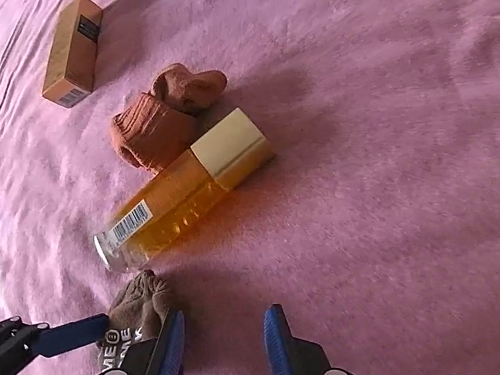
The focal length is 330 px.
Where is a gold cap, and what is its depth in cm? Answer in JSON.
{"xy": [232, 149], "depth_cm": 17.1}
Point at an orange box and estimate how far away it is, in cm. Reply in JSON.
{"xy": [68, 80], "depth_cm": 24.4}
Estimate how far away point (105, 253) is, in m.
0.20
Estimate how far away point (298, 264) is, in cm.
16.9
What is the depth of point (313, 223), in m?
0.17
